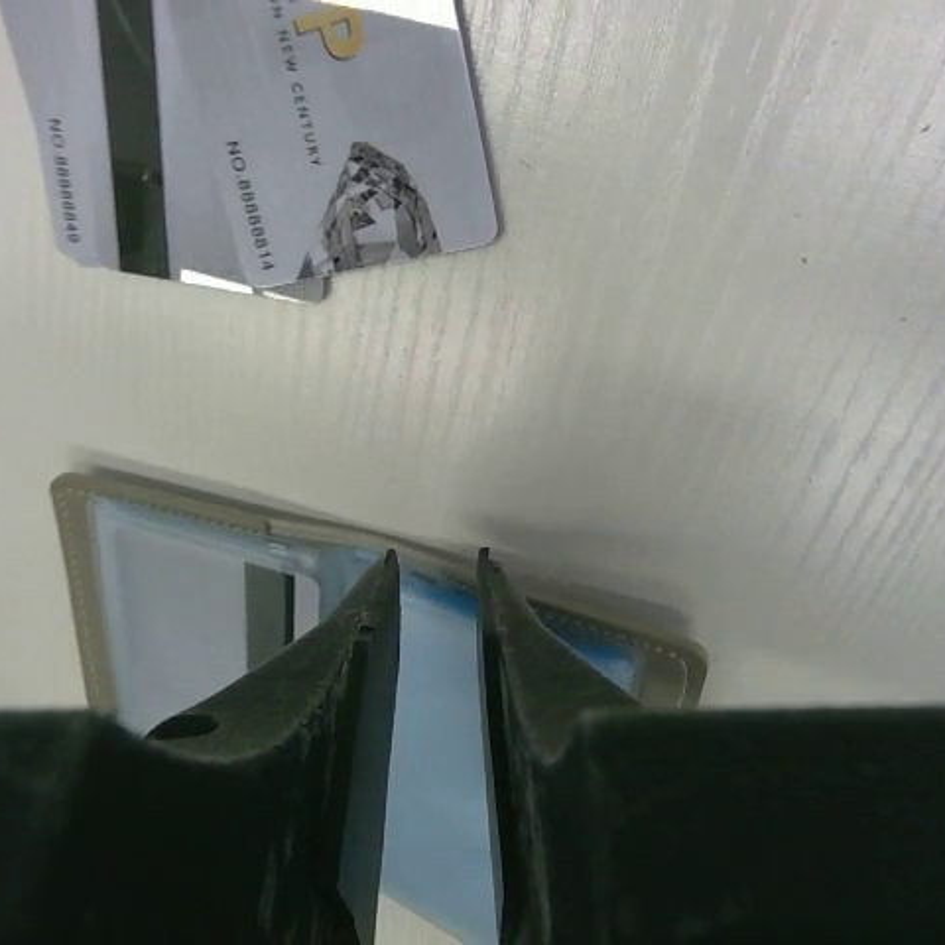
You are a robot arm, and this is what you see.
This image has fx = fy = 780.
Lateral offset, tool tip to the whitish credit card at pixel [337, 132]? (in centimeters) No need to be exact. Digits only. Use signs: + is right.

-2

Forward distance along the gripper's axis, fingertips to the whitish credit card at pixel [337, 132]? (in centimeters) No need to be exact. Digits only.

6

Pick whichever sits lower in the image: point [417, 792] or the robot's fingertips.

point [417, 792]

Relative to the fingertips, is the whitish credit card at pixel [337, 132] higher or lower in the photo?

higher

